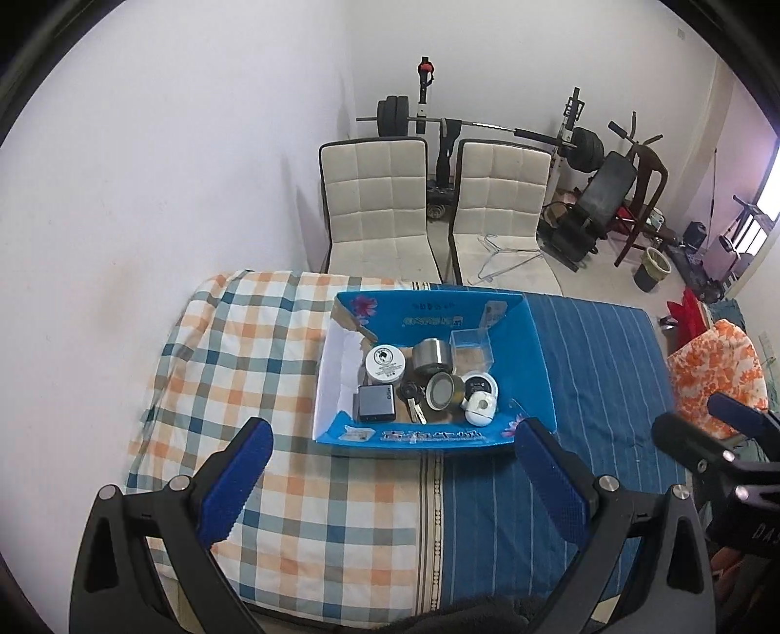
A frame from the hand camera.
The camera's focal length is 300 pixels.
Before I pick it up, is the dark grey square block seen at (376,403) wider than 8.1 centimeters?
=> nope
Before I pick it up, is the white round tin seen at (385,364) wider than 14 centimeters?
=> nope
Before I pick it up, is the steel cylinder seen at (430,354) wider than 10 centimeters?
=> nope
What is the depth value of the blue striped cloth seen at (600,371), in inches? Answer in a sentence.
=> The distance from the camera to the blue striped cloth seen at (600,371) is 20.2 inches.
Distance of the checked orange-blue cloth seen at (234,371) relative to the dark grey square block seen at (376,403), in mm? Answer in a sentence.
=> Measured in 3D, the distance from the dark grey square block seen at (376,403) to the checked orange-blue cloth seen at (234,371) is 289 millimeters.
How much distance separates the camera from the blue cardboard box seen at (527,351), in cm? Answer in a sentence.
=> Looking through the camera, the blue cardboard box seen at (527,351) is about 44.5 centimeters away.
